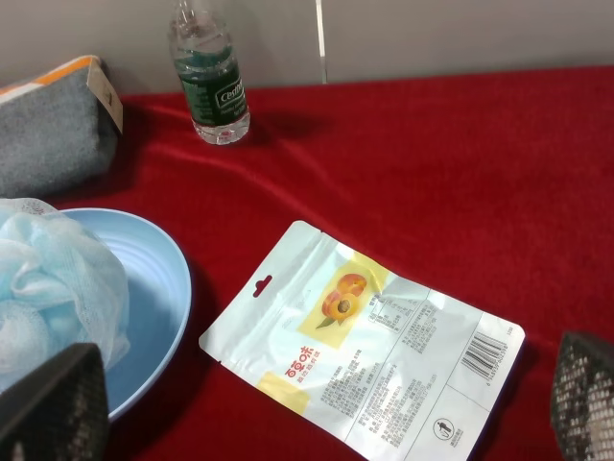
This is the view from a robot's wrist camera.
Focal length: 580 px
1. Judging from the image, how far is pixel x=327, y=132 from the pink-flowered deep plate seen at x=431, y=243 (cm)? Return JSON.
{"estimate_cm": null}
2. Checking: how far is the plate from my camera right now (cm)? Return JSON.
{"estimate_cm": 43.9}
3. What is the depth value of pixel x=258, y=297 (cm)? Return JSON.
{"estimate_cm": 42.9}
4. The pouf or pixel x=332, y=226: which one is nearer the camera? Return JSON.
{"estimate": "pouf"}
